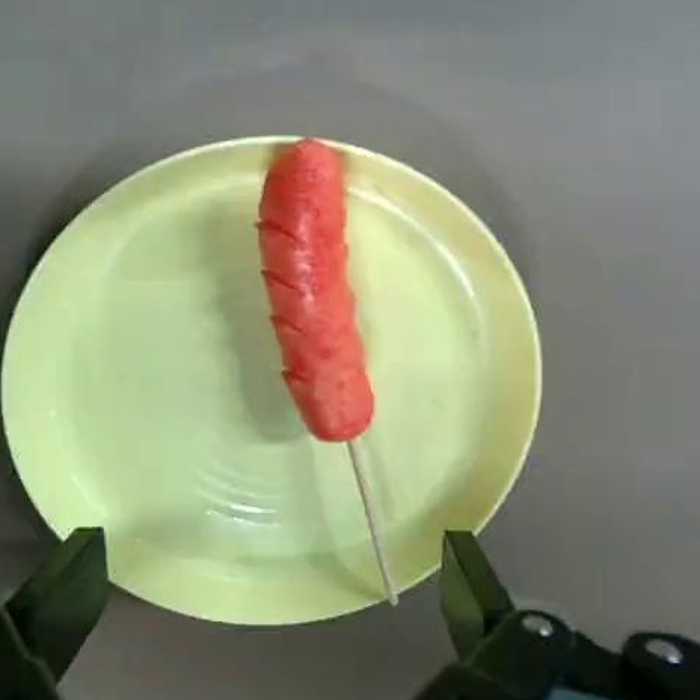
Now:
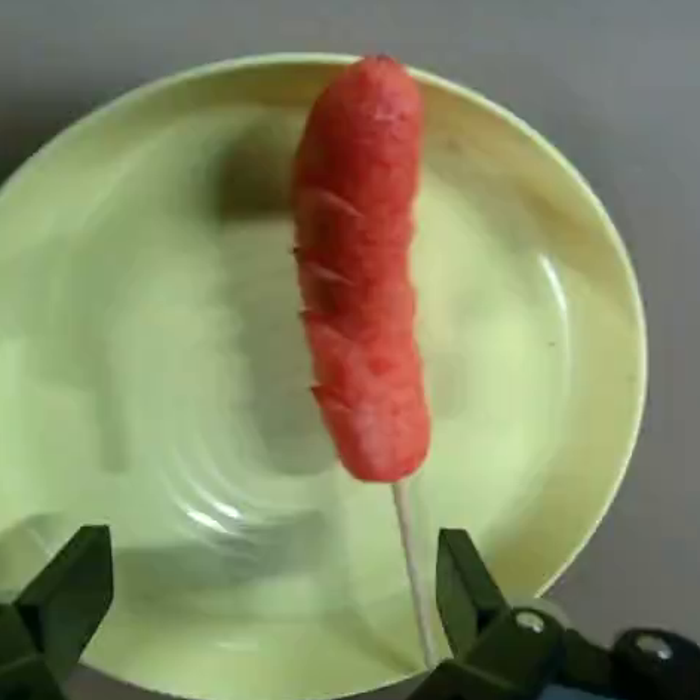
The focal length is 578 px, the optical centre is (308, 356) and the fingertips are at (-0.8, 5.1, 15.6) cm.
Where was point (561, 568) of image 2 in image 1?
[493, 509]
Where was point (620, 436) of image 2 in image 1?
[528, 401]
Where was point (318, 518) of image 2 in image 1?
[297, 476]
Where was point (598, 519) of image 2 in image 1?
[518, 468]
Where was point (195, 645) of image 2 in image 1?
[216, 585]
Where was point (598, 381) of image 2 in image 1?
[508, 361]
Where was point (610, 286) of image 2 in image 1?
[506, 288]
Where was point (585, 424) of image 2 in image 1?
[502, 393]
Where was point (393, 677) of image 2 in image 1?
[365, 603]
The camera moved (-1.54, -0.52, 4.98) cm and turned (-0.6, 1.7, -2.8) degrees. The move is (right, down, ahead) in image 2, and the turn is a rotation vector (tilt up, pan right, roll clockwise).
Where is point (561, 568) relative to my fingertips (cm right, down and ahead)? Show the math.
In image 1: (493, 509)
Lens distortion: small
Corrected for the turn = (493, 509) rotated by (0.6, -1.7, 2.8) degrees = (466, 510)
Shift in x = 466 - 561 = -95 px
Pixels from centre = 466 - 308 = 158 px
Depth = (focal length * move right - pixels from centre * move ahead) / shift = (578 * (-1.54) - 158 * 4.98) / (-95) = (-890.12 - 786.84) / (-95) = -1676.96 / (-95) = 17.7 cm
Right of the camera = (x - centre x) * depth / focal length = (561 - 308) * 17.7 / 578 = 7.7 cm
Down from the camera = (y - centre y) * depth / focal length = (568 - 356) * 17.7 / 578 = 6.5 cm
Offset = (right, down, depth) - fingertips = (7.7, 6.5, 17.7) - (-0.8, 5.1, 15.6) = (8.5, 1.4, 2.1) cm
Between the fingers? no
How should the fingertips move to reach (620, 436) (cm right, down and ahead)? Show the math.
In image 1: (528, 401)
Lens distortion: small
Corrected for the turn = (528, 401) rotated by (0.6, -1.7, 2.8) degrees = (506, 405)
Shift in x = 506 - 620 = -114 px
Pixels from centre = 506 - 308 = 198 px
Depth = (focal length * move right - pixels from centre * move ahead) / shift = (578 * (-1.54) - 198 * 4.98) / (-114) = (-890.12 - 986.04) / (-114) = -1876.16 / (-114) = 16.5 cm
Right of the camera = (x - centre x) * depth / focal length = (620 - 308) * 16.5 / 578 = 8.9 cm
Down from the camera = (y - centre y) * depth / focal length = (436 - 356) * 16.5 / 578 = 2.3 cm
Offset = (right, down, depth) - fingertips = (8.9, 2.3, 16.5) - (-0.8, 5.1, 15.6) = (9.7, -2.8, 0.9) cm
Between the fingers? no
